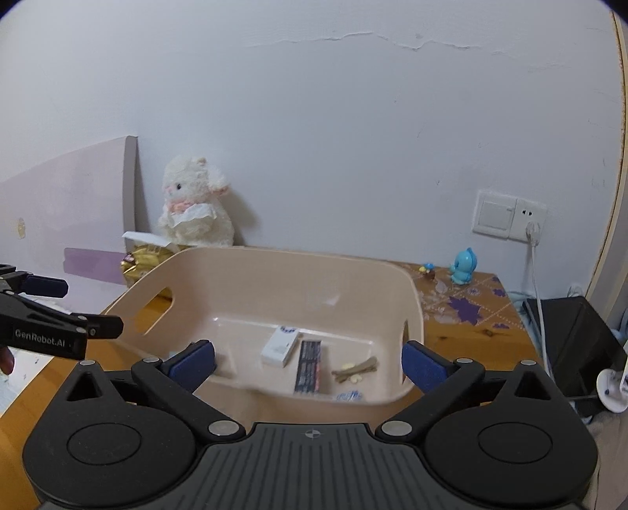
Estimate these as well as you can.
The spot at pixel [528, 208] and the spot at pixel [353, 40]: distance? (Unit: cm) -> Estimated: 47.8 cm.
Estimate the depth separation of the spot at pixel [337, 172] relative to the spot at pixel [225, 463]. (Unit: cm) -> Close to 50.2 cm.
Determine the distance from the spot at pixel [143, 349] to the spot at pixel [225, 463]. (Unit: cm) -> About 31.5 cm, straight-line.
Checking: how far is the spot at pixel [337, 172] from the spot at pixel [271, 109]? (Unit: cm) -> Looks like 18.5 cm.
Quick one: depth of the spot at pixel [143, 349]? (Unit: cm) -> The spot at pixel [143, 349] sits about 29.8 cm away.
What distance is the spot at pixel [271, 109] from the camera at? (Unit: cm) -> I'd estimate 51.0 cm.
